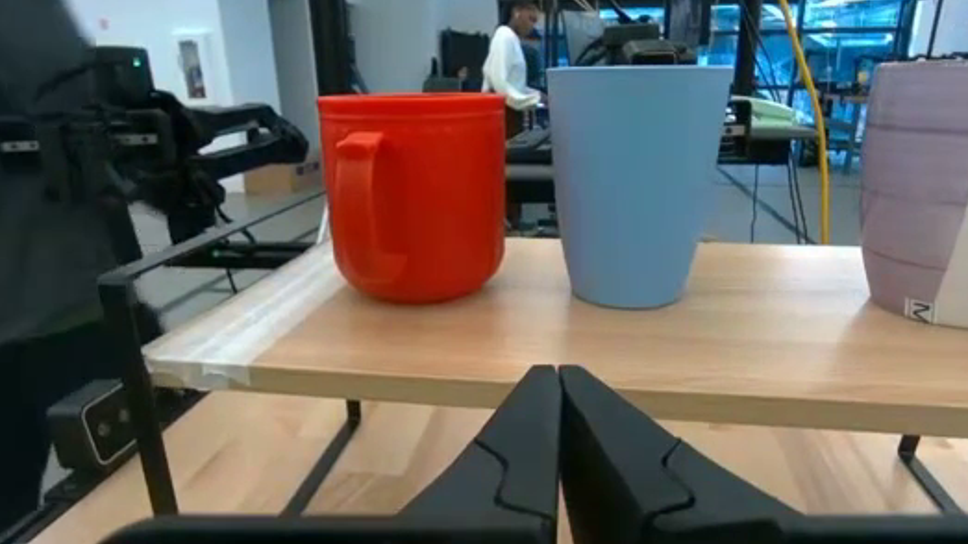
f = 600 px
To move the blue cup toward the middle of the image, do I slide it right or left?
Left
Suppose the robot is aiming for the handle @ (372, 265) but is positioned above the blue cup by mistake. To fix this, should it move left or right?
Left
Treating the image as a 2D array with row 0 at the bottom, is the handle in a higher-numbered row than the blue cup?
No
